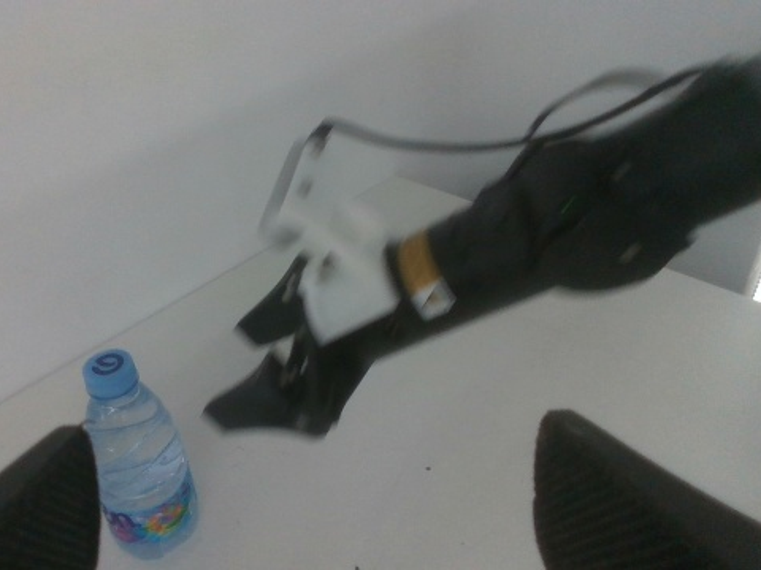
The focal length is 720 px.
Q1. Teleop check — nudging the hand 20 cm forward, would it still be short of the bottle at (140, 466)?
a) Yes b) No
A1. a

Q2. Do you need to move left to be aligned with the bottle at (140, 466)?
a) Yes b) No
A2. a

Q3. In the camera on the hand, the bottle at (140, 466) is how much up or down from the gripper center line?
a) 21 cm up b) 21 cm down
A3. b

